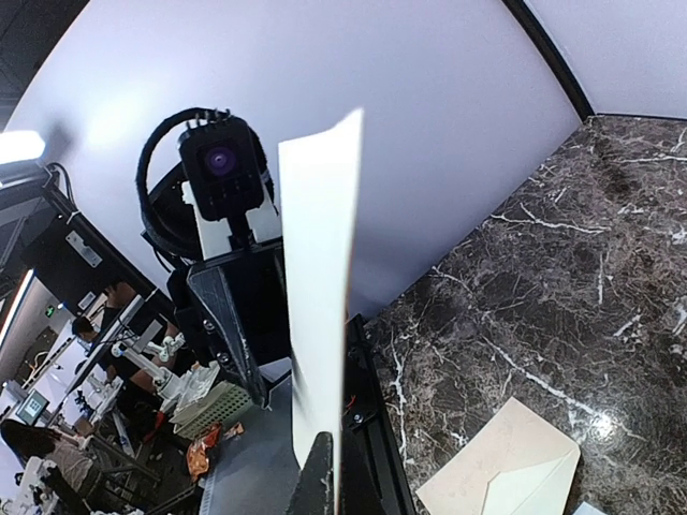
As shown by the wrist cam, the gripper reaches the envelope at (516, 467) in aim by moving down.
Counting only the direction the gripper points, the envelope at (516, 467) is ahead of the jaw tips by 12.0 cm.
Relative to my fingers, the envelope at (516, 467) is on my right.
